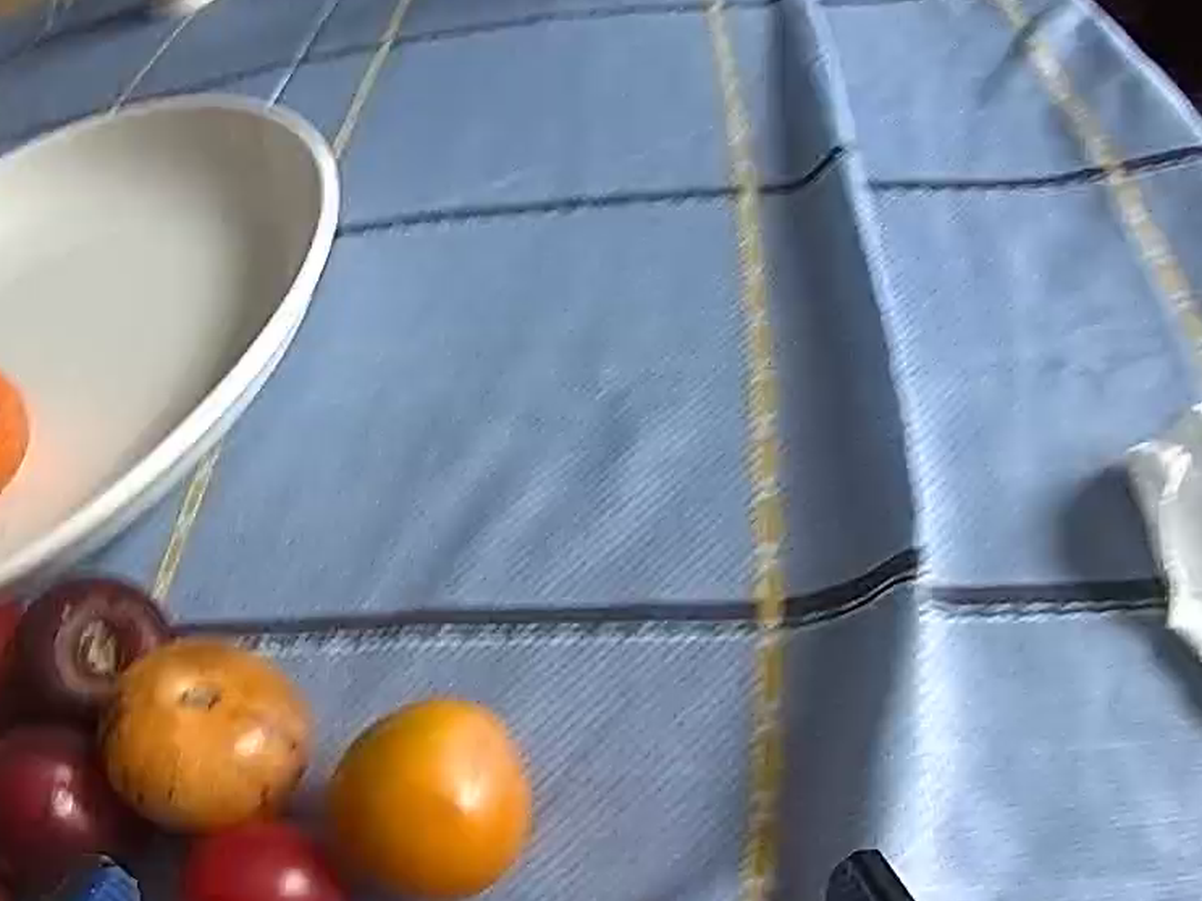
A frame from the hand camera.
Dragging the plate @ (134, 260) to the left in the image: away from the centre or toward the centre?
A: toward the centre B: away from the centre
B
If I pad the canvas so the plate @ (134, 260) ends up centred, which side needs the extra padding, right or left?
A: right B: left
B
